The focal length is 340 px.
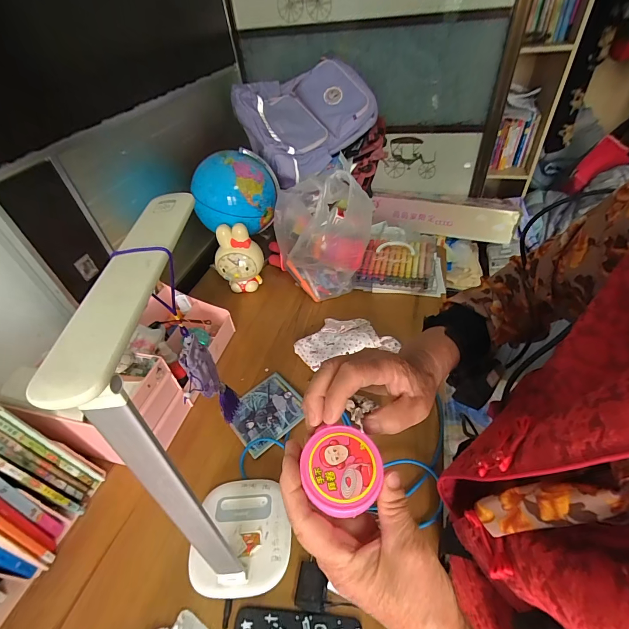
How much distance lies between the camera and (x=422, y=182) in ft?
4.28

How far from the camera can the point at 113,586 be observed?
0.49 m

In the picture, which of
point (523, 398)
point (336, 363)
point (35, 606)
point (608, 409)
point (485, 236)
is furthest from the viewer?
point (485, 236)

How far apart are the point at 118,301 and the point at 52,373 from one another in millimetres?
68

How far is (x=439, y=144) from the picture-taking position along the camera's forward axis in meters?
1.19

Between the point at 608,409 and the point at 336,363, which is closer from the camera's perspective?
the point at 608,409

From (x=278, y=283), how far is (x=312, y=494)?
77.6 cm

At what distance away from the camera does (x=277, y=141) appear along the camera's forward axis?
95.6cm

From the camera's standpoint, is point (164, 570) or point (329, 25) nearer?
point (164, 570)

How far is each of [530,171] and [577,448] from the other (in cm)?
191.3

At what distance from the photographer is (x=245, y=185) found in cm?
83.3

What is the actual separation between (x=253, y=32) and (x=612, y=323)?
1.22m

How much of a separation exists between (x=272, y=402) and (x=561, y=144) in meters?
1.75

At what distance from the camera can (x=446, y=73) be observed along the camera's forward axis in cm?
103.8

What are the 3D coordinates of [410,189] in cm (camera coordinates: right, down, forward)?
(37.4, -48.8, 131.8)

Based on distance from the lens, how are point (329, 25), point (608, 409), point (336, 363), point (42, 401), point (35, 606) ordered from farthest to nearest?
point (329, 25) > point (35, 606) > point (336, 363) > point (42, 401) > point (608, 409)

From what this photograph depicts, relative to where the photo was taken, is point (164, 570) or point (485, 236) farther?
point (485, 236)

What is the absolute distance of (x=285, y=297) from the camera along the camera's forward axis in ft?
3.06

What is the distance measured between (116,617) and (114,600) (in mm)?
21

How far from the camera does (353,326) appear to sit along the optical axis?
0.77 meters

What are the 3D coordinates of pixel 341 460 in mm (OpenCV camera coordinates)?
(20, 110, 256)

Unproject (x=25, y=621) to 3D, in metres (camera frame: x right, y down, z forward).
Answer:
(-0.403, 0.427, 0.471)

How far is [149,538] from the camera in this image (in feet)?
1.71
